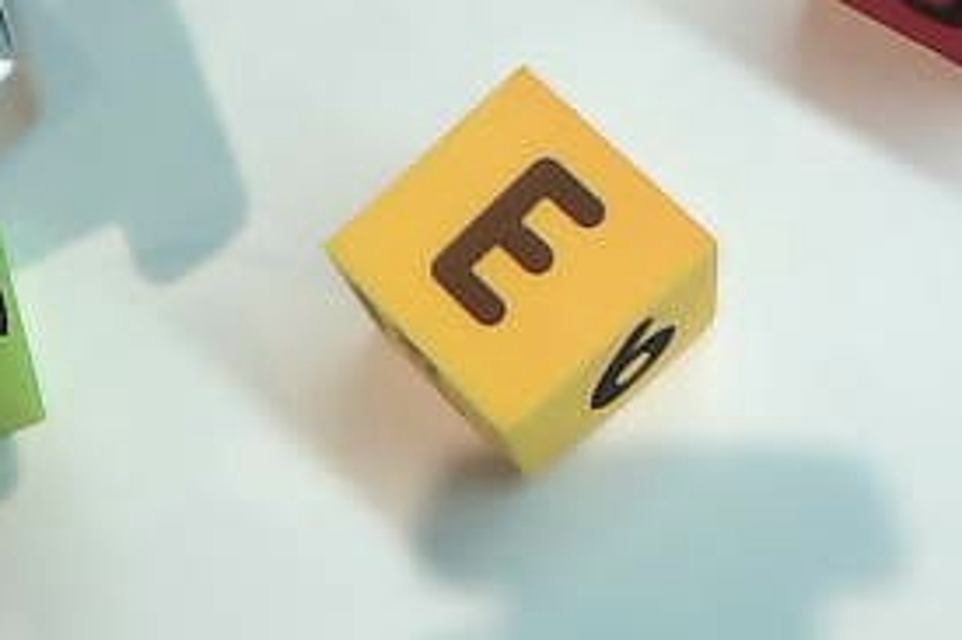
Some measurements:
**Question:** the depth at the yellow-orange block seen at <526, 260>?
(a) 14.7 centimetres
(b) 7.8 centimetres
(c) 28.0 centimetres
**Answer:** c

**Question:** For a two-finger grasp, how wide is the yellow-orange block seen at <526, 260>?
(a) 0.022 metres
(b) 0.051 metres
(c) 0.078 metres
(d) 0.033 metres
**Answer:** b

